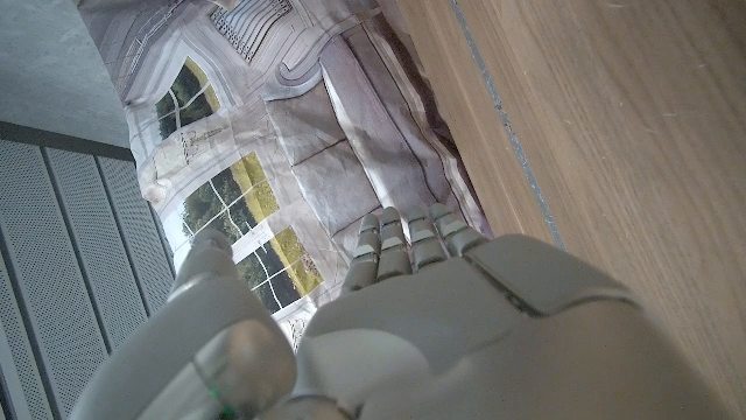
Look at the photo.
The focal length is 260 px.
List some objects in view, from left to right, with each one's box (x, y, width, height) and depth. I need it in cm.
- gray perforated metal panel: [47, 149, 99, 200]; 118.6 cm
- printed fabric backdrop: [79, 0, 412, 346]; 64.3 cm
- gray perforated metal panel: [97, 158, 77, 156]; 135.7 cm

